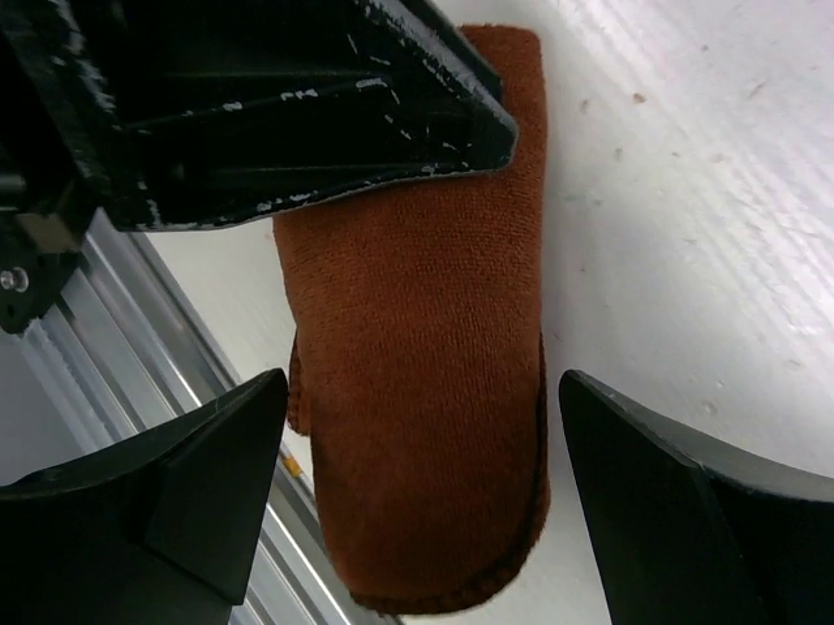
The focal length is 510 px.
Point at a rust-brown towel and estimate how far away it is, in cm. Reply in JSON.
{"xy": [412, 280], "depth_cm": 12.7}
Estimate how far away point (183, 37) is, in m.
0.085
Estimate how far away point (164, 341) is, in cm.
24.0
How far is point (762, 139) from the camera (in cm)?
13.9
